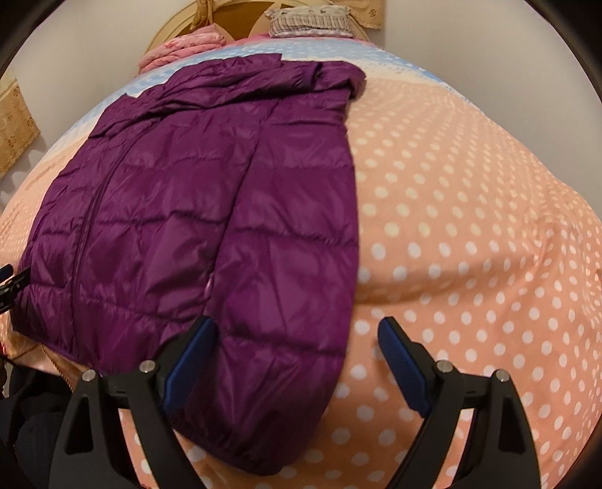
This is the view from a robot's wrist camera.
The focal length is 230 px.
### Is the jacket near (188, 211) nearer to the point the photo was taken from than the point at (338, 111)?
Yes.

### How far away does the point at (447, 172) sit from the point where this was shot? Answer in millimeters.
152 millimeters.

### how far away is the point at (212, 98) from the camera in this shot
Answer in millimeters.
206 millimeters.

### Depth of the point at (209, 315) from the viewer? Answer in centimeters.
10.8 centimeters.

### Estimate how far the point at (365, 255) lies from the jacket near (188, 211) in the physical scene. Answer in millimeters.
105 millimeters.

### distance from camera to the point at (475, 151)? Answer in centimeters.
16.4 centimeters.

